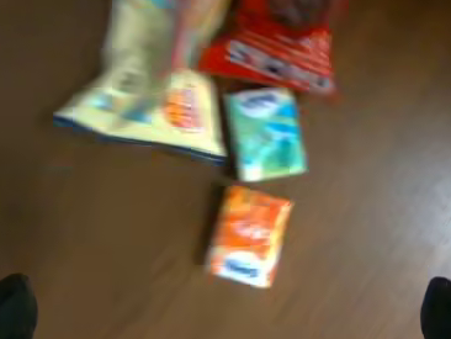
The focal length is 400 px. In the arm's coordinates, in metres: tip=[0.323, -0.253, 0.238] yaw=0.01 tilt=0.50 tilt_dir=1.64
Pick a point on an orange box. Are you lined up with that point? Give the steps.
Orange box: pixel (250, 236)
Spot straight below the gripper: (237, 212)
Gap right in the picture ≈ 0.011 m
Gap up in the picture ≈ -0.019 m
Picture right, in the arm's axes = (cos(yaw), sin(yaw)) = (cos(0.01), sin(0.01)) = (1.000, 0.010)
Picture up, in the arm's axes = (-sin(yaw), cos(yaw)) = (-0.010, 1.000)
Move = gap right * picture right + gap up * picture up = 0.011 * (1.000, 0.010) + (-0.019) * (-0.010, 1.000) = (0.011, -0.019) m
Target = tip + move = (0.323, -0.253) + (0.011, -0.019) = (0.334, -0.272) m
Distance to move = sqrt(0.011^2 + (-0.019)^2) = 0.022 m
Lined up (within 0.02 m)? 0.022 >= 0.02, so no
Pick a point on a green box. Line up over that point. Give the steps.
Green box: pixel (265, 132)
Spot straight below the gripper: (237, 212)
Gap right in the picture ≈ 0.023 m
Gap up in the picture ≈ 0.067 m
Picture right, in the arm's axes = (cos(yaw), sin(yaw)) = (cos(0.01), sin(0.01)) = (1.000, 0.010)
Picture up, in the arm's axes = (-sin(yaw), cos(yaw)) = (-0.010, 1.000)
Move = gap right * picture right + gap up * picture up = 0.023 * (1.000, 0.010) + 0.067 * (-0.010, 1.000) = (0.022, 0.067) m
Target = tip + move = (0.323, -0.253) + (0.022, 0.067) = (0.345, -0.186) m
Distance to move = sqrt(0.022^2 + 0.067^2) = 0.071 m
Lined up before the move (within 0.02 m)? 0.071 >= 0.02, so no
